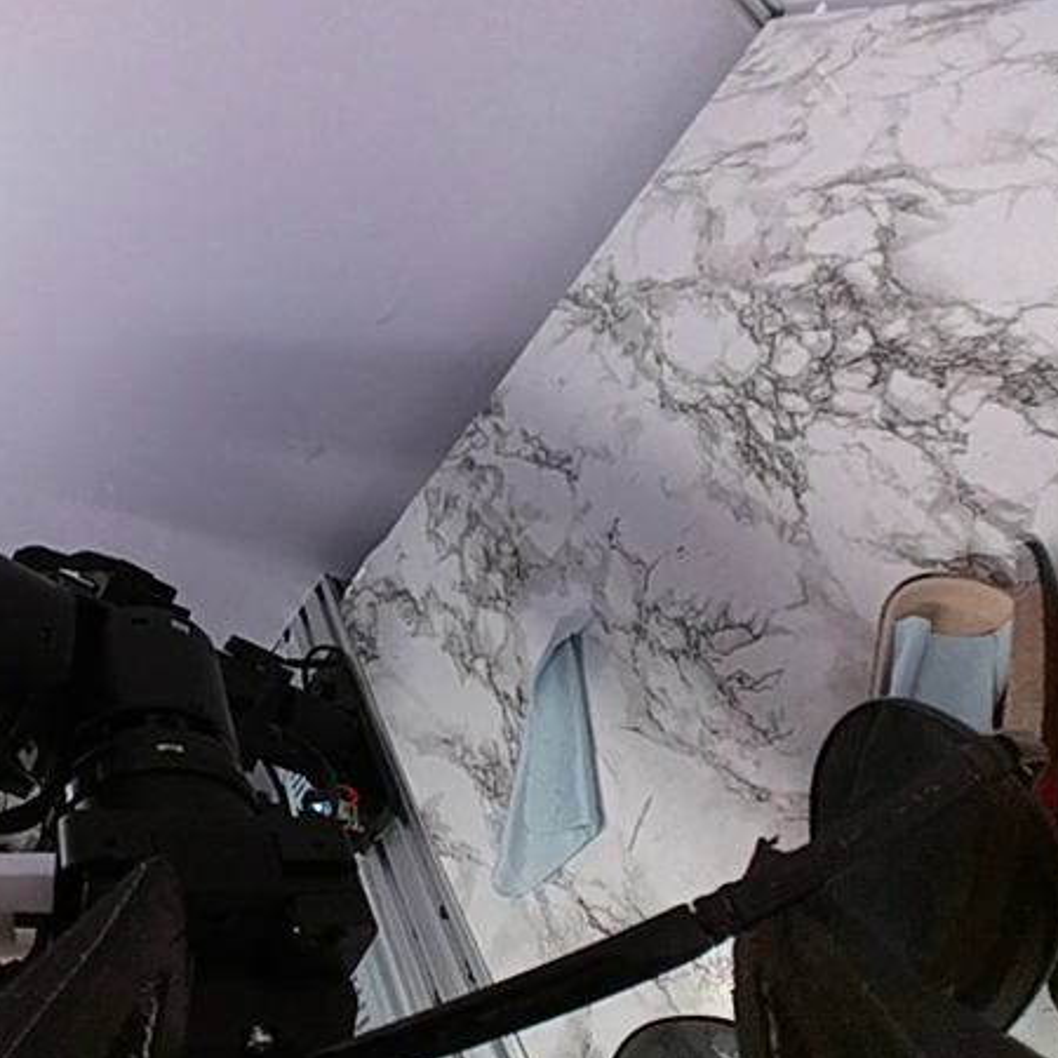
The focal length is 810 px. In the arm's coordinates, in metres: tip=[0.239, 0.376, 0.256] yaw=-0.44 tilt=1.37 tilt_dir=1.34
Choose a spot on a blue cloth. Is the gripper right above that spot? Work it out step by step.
Blue cloth: pixel (556, 817)
Where the gripper would land: (967, 996)
Gap right in the image ≈ -0.179 m
Gap up in the image ≈ 0.153 m
Image right, in the arm's axes = (cos(yaw), sin(yaw)) = (cos(-0.44), sin(-0.44)) = (0.905, -0.426)
Image up, in the arm's axes = (-sin(yaw), cos(yaw)) = (0.426, 0.905)
Move = gap right × image right + gap up × image up = -0.179 × (0.905, -0.426) + 0.153 × (0.426, 0.905) = (-0.097, 0.215) m
New position = tip + move = (0.239, 0.376) + (-0.097, 0.215) = (0.142, 0.591) m
Distance to move = √((-0.097)² + 0.215²) = 0.236 m
Lined up (within 0.02 m)? 0.236 ≥ 0.02, so no
